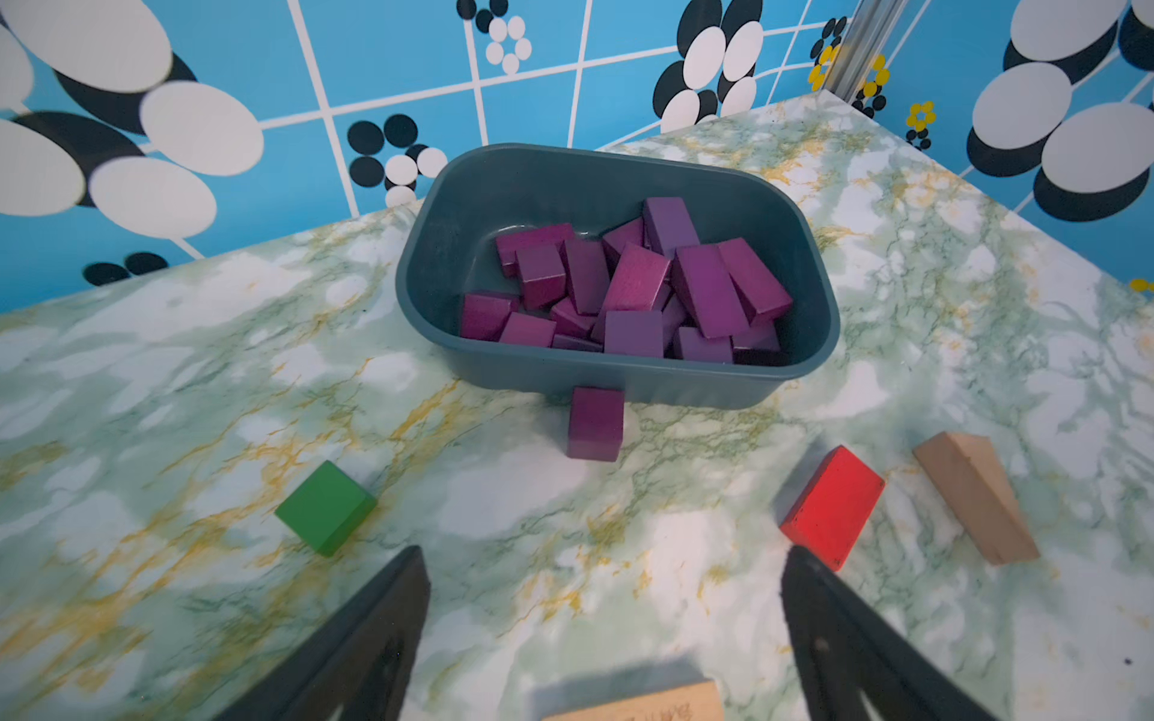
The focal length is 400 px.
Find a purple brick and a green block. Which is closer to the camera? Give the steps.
Purple brick: pixel (598, 407), depth ~ 22.3 cm
Green block: pixel (330, 504), depth ~ 19.5 cm
Comparison: 19.5 < 22.3
Closer: green block
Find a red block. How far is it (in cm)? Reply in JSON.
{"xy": [827, 517], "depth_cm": 21.7}
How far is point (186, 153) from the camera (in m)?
0.26
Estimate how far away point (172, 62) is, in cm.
22.6
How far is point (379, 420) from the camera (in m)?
0.23
